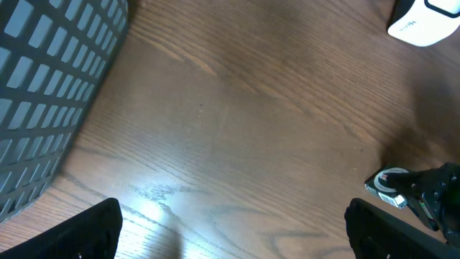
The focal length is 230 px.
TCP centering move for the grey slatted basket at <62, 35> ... left 15.5cm, then up 5.7cm
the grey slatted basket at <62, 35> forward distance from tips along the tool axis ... 15.9cm
